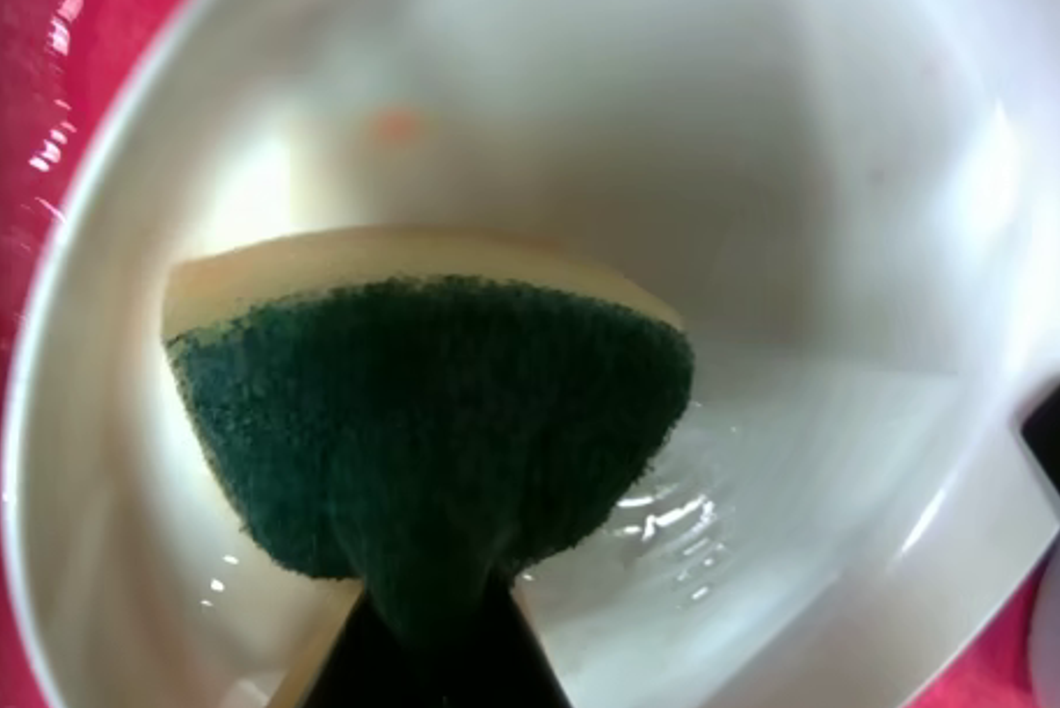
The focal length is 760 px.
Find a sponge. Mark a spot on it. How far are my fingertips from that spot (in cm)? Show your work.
Where the fingertips would meet: at (431, 612), depth ≈ 9.5 cm
Sponge: at (434, 374), depth ≈ 7.9 cm
Forward = object depth - fingertip depth = 7.9 - 9.5 = -1.6 cm
Right of the fingertips ≈ 0.1 cm
Down from the fingertips ≈ -3.1 cm
Total distance = sqrt(forward^2 + right^2 + down^2) = sqrt((-1.6)^2 + 0.1^2 + (-3.1)^2) = 3.5 cm
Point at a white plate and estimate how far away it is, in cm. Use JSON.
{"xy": [838, 121], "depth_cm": 11.1}
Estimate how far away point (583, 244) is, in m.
0.107
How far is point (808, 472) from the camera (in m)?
0.143
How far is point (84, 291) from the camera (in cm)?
8.5
